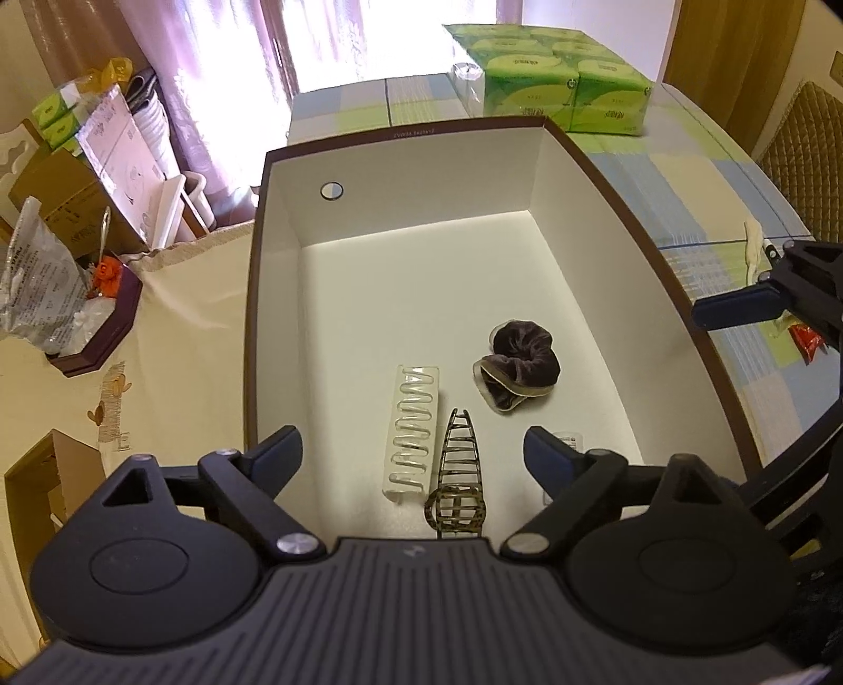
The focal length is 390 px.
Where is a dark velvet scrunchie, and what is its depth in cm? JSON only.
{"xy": [519, 367], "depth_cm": 26.2}
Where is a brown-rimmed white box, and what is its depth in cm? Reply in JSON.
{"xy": [253, 316], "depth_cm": 20.2}
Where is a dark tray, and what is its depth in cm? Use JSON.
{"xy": [100, 338], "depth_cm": 63.2}
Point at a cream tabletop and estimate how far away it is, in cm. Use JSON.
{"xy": [179, 327], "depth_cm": 68.0}
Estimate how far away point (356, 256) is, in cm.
36.8
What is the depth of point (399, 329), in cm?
32.6
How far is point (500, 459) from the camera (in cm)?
26.7
